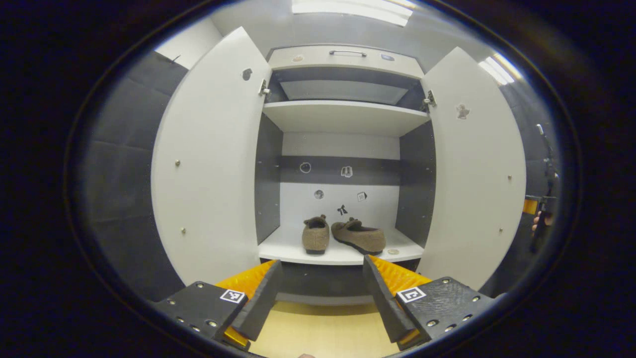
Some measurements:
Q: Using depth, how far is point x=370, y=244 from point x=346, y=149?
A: 423 millimetres.
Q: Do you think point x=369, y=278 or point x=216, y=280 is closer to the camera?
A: Point x=369, y=278.
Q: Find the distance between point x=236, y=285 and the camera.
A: 85 millimetres.
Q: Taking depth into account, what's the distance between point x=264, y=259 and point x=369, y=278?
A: 383 millimetres.
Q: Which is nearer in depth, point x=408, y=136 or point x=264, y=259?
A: Point x=264, y=259.
